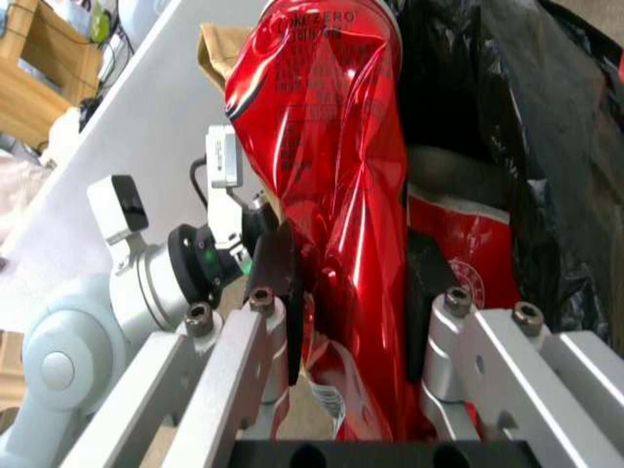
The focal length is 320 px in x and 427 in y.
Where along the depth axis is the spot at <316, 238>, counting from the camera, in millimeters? approximately 99 millimeters
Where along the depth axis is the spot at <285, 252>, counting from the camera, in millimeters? approximately 102 millimeters
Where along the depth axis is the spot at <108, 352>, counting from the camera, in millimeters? approximately 293 millimeters
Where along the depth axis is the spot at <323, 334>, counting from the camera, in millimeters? approximately 104 millimeters
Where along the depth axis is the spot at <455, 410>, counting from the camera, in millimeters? approximately 86 millimeters
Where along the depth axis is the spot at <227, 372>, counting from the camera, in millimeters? approximately 62 millimeters
